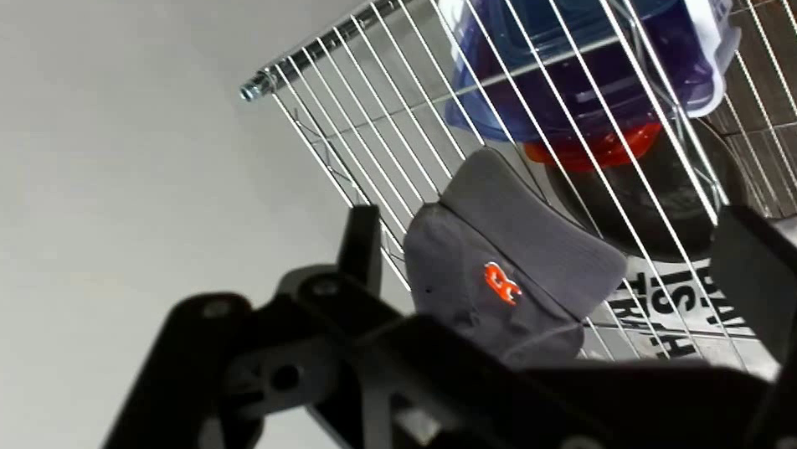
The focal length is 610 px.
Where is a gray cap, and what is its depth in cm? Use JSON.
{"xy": [511, 273], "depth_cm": 48.6}
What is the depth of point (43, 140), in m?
0.645
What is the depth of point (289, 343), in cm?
11.2
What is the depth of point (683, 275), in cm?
80.1
